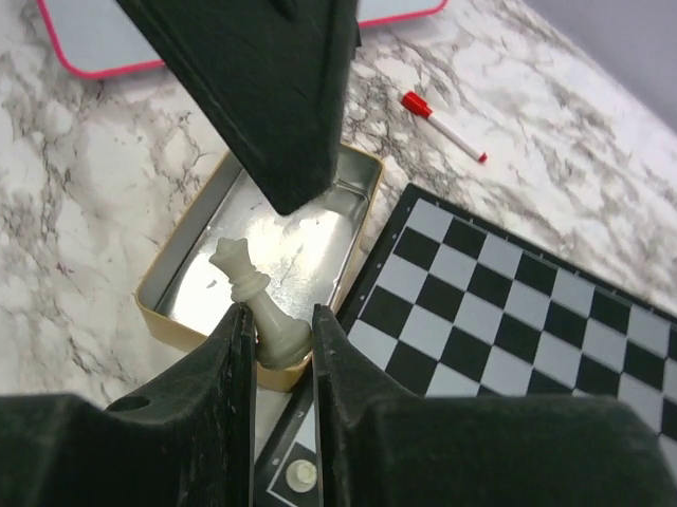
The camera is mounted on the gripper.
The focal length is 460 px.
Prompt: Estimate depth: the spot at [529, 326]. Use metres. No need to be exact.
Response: 0.36

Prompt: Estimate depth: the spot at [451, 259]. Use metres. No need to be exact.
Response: 0.37

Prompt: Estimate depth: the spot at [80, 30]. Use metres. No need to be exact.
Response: 0.38

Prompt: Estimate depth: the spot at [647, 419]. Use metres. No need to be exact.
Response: 0.34

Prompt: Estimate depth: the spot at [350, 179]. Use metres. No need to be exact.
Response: 0.40

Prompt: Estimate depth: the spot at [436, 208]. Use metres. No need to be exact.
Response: 0.40

